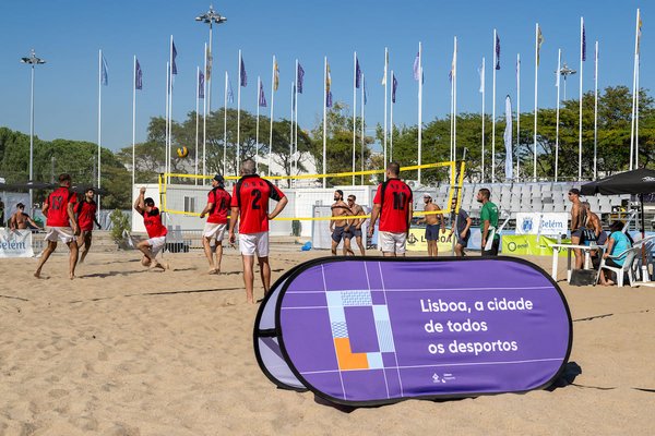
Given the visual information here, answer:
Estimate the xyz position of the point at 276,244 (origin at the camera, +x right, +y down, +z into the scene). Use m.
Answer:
(-1.88, 0.99, 27.64)

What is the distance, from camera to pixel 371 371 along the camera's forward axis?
147 inches

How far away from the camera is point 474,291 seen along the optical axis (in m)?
4.11

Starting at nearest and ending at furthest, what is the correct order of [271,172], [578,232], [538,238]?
[578,232] → [538,238] → [271,172]

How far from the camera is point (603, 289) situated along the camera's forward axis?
10.3 metres

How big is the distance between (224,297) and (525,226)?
595 inches

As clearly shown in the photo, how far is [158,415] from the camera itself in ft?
11.9

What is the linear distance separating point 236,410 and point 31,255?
1444cm

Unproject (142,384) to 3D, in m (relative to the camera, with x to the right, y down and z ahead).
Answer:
(-1.07, 0.96, 4.31)

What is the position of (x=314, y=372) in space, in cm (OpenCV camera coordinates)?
(-6, 76, 368)

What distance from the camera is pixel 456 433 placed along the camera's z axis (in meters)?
3.36

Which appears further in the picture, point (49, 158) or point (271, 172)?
point (49, 158)

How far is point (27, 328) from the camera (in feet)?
20.0

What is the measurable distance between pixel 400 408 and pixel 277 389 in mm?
746

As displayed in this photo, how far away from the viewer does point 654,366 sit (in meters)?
4.85

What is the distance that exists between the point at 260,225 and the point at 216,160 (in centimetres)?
5207

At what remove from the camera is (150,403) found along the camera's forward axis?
385 cm

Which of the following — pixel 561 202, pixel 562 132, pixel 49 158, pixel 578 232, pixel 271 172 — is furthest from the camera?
pixel 49 158

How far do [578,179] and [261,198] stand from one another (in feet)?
105

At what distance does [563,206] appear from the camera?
3291cm

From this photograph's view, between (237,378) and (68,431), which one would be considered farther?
(237,378)

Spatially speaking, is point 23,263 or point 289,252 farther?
point 289,252

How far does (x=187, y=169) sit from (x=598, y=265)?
51.6m
